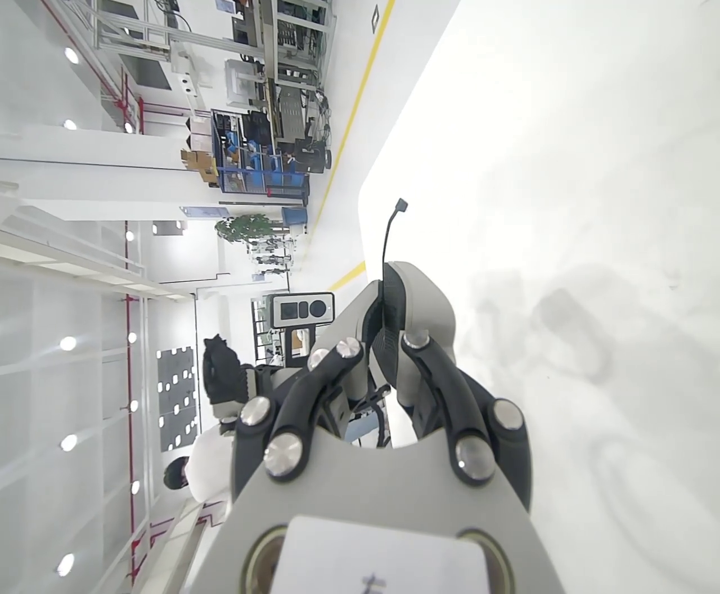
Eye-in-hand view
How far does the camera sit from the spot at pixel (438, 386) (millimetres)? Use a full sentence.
The range from the camera to the spot at pixel (438, 386) is 74 millimetres.
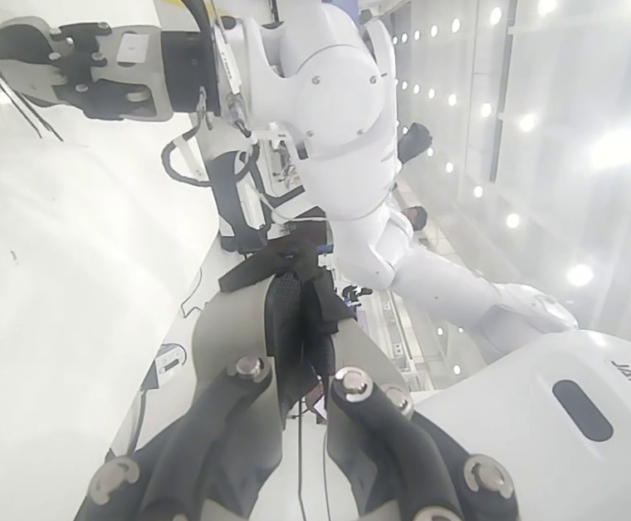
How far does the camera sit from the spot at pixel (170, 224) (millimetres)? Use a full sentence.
The range from the camera to the spot at pixel (170, 224) is 591 millimetres.
